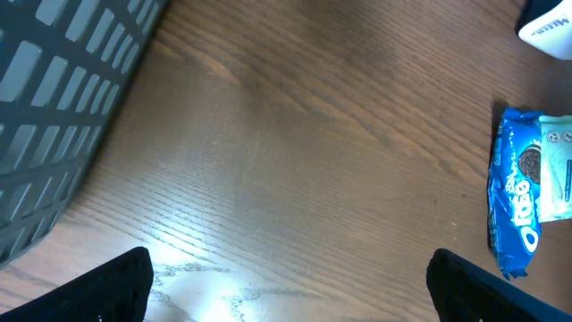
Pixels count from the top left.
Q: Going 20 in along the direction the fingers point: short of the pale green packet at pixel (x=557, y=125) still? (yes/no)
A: No.
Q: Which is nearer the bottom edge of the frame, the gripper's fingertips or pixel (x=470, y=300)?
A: Pixel (x=470, y=300).
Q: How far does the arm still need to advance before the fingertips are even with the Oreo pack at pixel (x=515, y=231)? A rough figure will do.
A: 8 in.
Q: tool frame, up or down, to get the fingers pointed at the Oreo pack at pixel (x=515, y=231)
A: Down.
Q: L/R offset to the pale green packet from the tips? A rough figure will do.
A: 13 in to the right.
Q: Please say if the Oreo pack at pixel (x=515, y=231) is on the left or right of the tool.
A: Right.
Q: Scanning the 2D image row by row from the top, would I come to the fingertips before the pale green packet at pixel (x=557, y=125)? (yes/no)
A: No.
